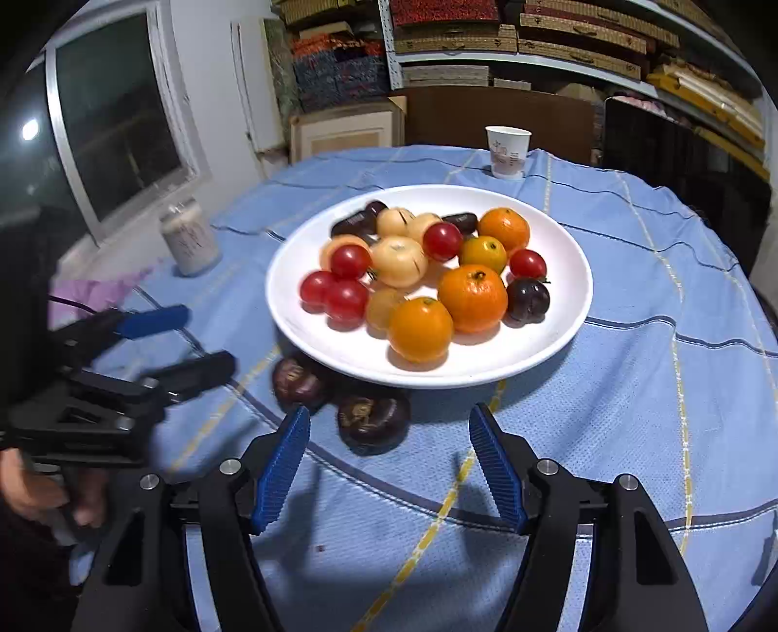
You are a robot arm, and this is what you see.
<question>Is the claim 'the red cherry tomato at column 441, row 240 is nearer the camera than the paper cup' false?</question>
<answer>no</answer>
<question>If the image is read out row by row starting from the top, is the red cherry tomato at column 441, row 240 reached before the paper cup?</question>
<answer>no</answer>
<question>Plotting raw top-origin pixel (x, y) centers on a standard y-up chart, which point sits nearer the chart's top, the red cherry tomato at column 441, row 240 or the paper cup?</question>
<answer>the red cherry tomato</answer>
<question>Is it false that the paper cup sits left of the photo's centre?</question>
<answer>yes</answer>
